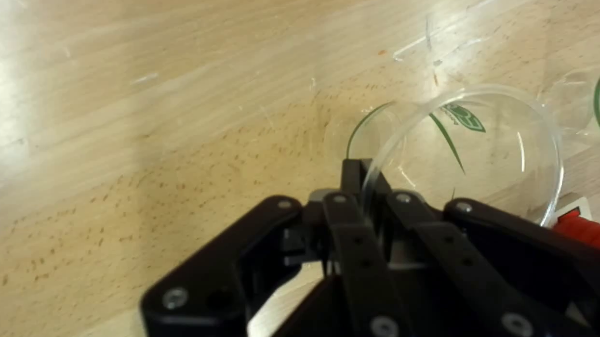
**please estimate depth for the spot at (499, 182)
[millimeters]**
About 298 mm.

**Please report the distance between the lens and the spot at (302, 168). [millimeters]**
About 250 mm.

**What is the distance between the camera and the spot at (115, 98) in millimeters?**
About 223 mm.

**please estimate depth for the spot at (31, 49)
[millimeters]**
About 212 mm.

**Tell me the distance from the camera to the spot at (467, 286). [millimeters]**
About 78 mm.

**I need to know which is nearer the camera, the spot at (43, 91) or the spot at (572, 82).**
The spot at (43, 91).

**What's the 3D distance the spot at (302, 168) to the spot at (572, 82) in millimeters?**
About 230 mm.

